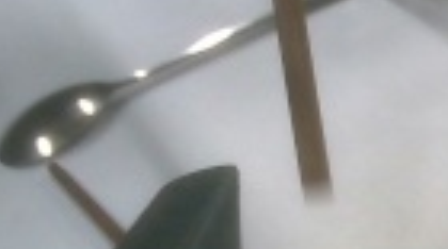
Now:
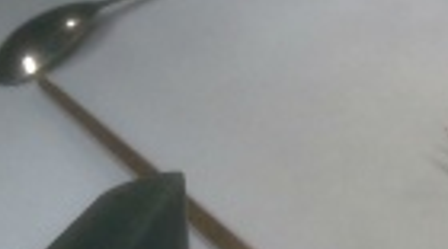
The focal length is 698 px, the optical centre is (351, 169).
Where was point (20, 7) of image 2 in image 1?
[35, 82]
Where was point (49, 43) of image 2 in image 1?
[62, 125]
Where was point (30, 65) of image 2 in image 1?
[42, 147]
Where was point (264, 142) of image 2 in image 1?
[275, 248]
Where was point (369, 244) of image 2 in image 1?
out of view
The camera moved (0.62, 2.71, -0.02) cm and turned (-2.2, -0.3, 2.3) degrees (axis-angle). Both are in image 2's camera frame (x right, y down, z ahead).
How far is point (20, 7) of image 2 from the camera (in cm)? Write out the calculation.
Match in image 1: (35, 82)
Lens distortion: small
With the camera's turn undone = (35, 82) rotated by (2.2, 0.3, -2.3) degrees = (34, 68)
Parallax in y = 68 - 7 = 61 px
Pixels from centre = 68 - 169 = -101 px
Depth = (focal length · move down - pixels from centre · move ahead) / parallax = (698 · 2.71 - (-101) · (-0.02)) / 61 = (1891.58 - 2.02) / 61 = 1889.56 / 61 = 31.0 cm
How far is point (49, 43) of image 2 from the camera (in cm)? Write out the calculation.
Match in image 1: (62, 125)
Lens distortion: small
With the camera's turn undone = (62, 125) rotated by (2.2, 0.3, -2.3) degrees = (63, 110)
Parallax in y = 110 - 43 = 67 px
Pixels from centre = 110 - 169 = -59 px
Depth = (focal length · move down - pixels from centre · move ahead) / parallax = (698 · 2.71 - (-59) · (-0.02)) / 67 = (1891.58 - 1.18) / 67 = 1890.4 / 67 = 28.2 cm
